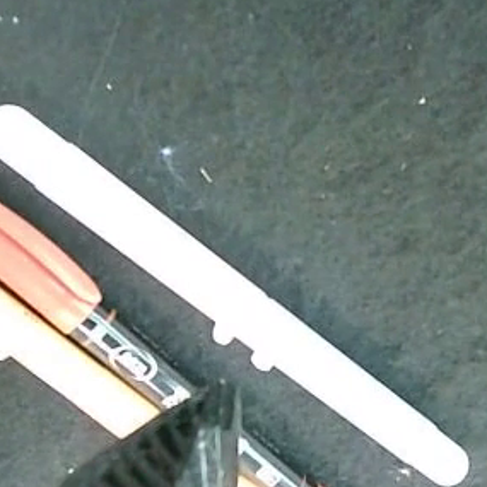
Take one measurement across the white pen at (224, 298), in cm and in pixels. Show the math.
True size ≈ 1.3 cm
Endpoints: (209, 318), (242, 275)
Size in the image = √((242 − 209)² + (318 − 275)²) = 54 px
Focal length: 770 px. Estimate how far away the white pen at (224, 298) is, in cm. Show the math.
Depth = focal length × true size ÷ size in the image = 770 × 1.3 ÷ 54 = 18.5 cm
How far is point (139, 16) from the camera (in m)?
0.17
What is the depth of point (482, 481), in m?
0.22
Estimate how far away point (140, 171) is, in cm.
17.6
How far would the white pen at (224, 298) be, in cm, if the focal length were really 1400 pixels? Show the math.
Depth = focal length × true size ÷ size in the image = 1400 × 1.3 ÷ 54 = 33.7 cm
